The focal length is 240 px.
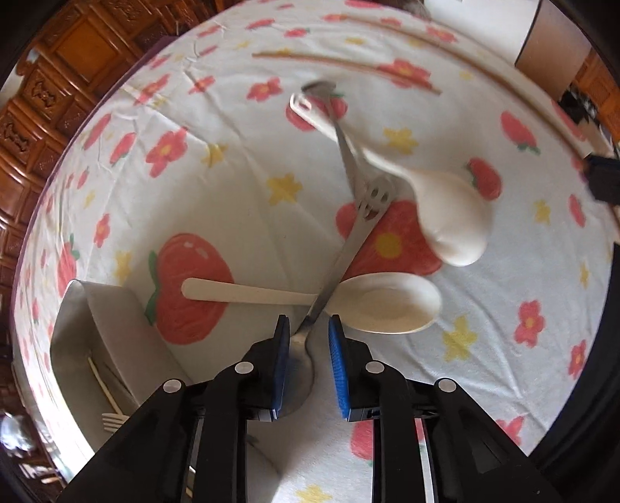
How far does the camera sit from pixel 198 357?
0.140 metres

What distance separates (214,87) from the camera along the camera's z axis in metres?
0.190

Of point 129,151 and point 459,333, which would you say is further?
point 129,151

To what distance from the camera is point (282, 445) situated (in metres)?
0.121

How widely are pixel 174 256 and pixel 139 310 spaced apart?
0.053 metres

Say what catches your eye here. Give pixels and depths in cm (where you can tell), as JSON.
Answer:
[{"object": "metal spoon", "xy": [341, 263], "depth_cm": 13.7}, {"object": "pale fork", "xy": [112, 420]}, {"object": "flowery tablecloth", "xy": [232, 186], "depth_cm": 15.9}, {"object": "small white spoon", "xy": [310, 301], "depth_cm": 13.6}, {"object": "grey box", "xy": [116, 310], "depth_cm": 12.2}, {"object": "big white ladle", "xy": [446, 209], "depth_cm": 11.4}]

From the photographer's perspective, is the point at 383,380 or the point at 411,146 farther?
the point at 411,146

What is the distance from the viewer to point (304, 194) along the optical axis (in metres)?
0.149

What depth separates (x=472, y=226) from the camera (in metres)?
0.112

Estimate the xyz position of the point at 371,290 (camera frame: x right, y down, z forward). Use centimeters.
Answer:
(3.5, 1.5, 13.1)

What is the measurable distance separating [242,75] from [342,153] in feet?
0.524

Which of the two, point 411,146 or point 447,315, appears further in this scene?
point 411,146

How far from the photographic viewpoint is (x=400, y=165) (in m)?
0.143

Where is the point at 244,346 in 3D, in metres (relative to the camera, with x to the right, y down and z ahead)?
(-0.040, 0.051, 0.137)

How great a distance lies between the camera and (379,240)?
0.137 metres

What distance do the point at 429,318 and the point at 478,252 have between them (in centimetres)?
5.0

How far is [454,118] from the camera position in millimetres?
146

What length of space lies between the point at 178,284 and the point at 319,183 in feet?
0.394
